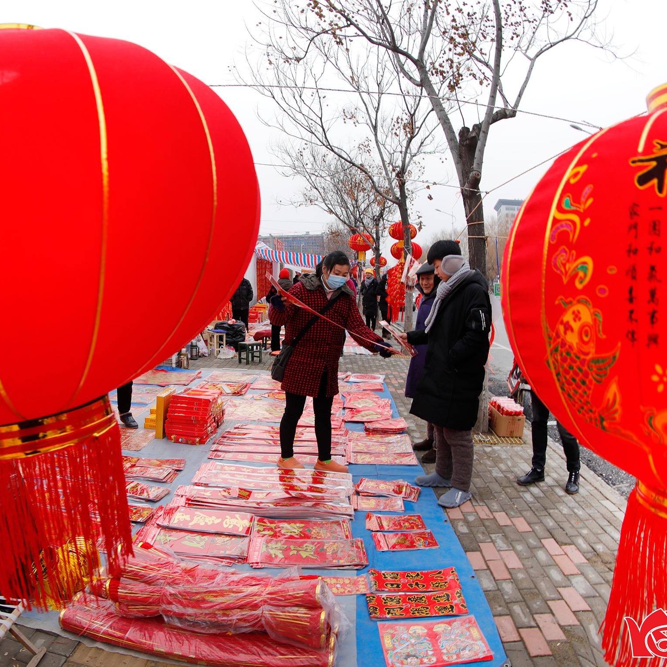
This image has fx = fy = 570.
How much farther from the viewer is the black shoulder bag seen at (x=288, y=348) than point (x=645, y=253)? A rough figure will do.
2.5 m

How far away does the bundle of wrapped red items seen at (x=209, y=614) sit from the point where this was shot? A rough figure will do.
2.7 m

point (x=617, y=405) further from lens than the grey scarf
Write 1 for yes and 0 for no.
0

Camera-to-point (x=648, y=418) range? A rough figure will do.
1.4 m

